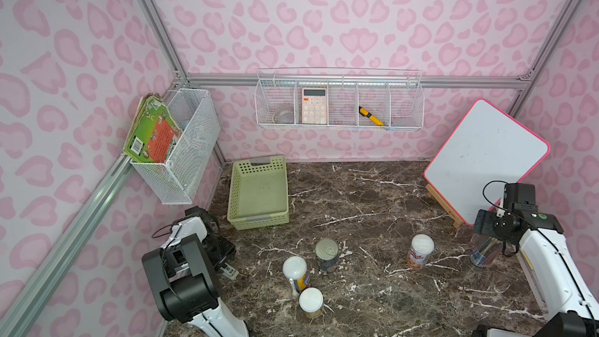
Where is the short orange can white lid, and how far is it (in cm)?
(311, 298), 78.7 cm
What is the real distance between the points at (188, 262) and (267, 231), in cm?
52.0
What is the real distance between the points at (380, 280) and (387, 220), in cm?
23.0
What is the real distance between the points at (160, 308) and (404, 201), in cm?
84.8
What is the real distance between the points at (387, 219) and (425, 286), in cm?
26.4
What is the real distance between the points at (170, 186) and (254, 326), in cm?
46.3
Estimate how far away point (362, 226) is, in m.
1.02
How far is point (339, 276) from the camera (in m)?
0.90
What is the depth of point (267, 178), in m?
1.17
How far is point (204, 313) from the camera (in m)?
0.51
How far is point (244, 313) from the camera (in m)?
0.84
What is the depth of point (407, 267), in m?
0.92
